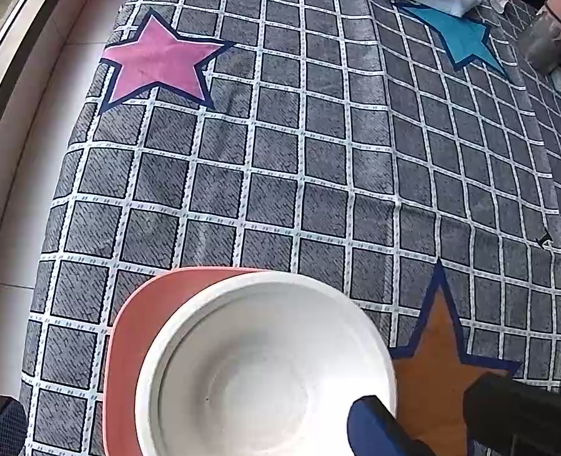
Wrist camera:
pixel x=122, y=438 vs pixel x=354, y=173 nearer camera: pixel x=122, y=438
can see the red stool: no
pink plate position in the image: x=127, y=364
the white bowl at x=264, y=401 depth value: 0.187 m
